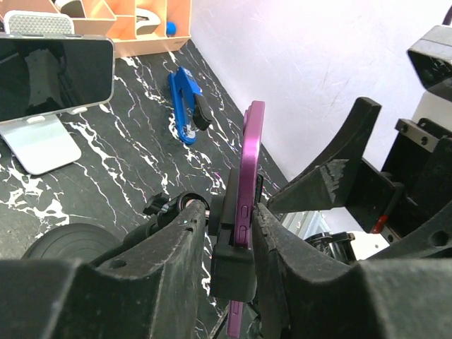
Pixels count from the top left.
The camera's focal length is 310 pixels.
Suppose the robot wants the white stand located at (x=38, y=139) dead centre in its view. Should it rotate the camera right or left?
left
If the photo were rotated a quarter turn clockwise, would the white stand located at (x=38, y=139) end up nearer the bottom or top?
top
